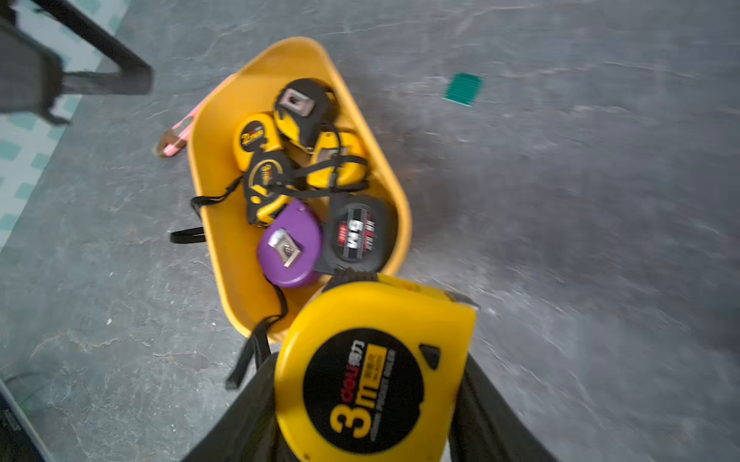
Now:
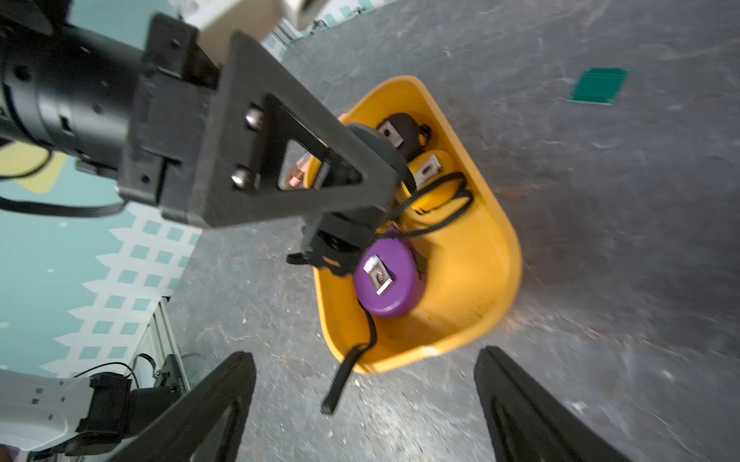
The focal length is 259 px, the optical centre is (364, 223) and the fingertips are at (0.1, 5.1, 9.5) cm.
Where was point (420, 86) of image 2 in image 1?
[322, 54]
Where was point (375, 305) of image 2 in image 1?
[282, 277]
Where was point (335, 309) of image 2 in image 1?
[237, 284]
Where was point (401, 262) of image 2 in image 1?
[309, 233]
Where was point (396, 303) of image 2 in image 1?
[304, 273]
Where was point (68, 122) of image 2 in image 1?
out of view
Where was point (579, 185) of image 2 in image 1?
[447, 171]
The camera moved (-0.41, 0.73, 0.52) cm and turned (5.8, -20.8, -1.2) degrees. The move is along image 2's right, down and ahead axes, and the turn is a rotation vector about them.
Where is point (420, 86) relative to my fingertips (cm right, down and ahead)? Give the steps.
In image 1: (322, 54)
Lens distortion: small
Corrected for the turn = (322, 54) rotated by (-5.8, 20.8, 1.2) degrees = (420, 88)
Disparity in y = 88 - 86 = 2 px, too small to triangulate
Depth: about 24.3 cm
Right of the camera: about 5.2 cm
Down from the camera: about -12.0 cm
Offset = (right, down, depth) - fingertips = (5.2, -12.0, 24.3) - (0.1, 5.1, 9.5) = (5.1, -17.1, 14.8) cm
Would closing now pinch that exact spot? no
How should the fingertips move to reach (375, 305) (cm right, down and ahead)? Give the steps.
In image 1: (282, 277)
Lens distortion: small
Corrected for the turn = (282, 277) rotated by (-5.8, 20.8, 1.2) degrees = (377, 301)
Disparity in y = 301 - 305 = -4 px, too small to triangulate
Depth: about 23.8 cm
Right of the camera: about 1.0 cm
Down from the camera: about 7.0 cm
Offset = (right, down, depth) - fingertips = (1.0, 7.0, 23.8) - (0.1, 5.1, 9.5) = (0.9, 1.9, 14.3) cm
Would closing now pinch that exact spot? no
